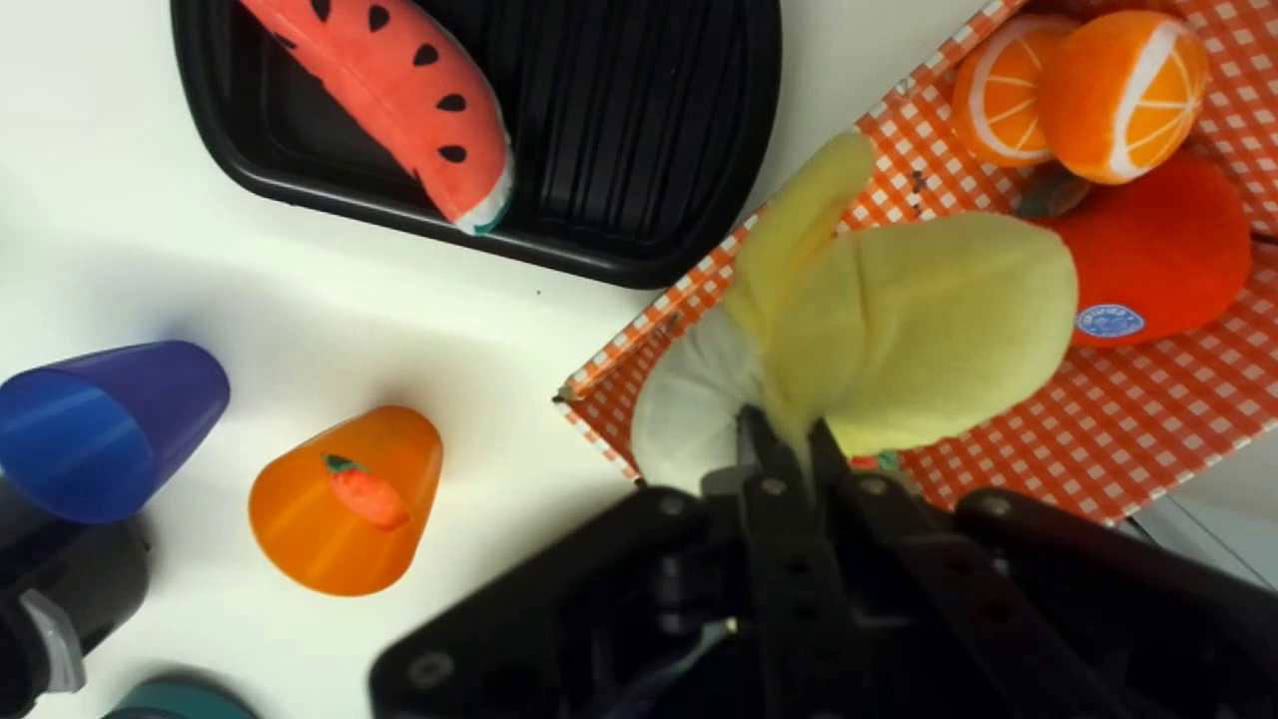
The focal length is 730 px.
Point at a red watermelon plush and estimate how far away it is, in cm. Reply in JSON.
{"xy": [396, 71], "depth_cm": 29.7}
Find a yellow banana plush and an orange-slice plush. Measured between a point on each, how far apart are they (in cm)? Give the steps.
Yellow banana plush: at (899, 323), depth ≈ 16.3 cm
Orange-slice plush: at (1124, 76), depth ≈ 23.1 cm
Gap across the image ≈ 12.5 cm
Depth gap = 23.1 - 16.3 = 6.8 cm
Total distance = sqrt(gap across the image^2 + depth gap^2) = sqrt(12.5^2 + 6.8^2) = 14.2 cm
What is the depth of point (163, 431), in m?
0.340
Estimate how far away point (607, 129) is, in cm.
33.8
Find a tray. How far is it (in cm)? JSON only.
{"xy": [636, 81], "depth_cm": 33.2}
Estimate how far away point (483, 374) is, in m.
0.392
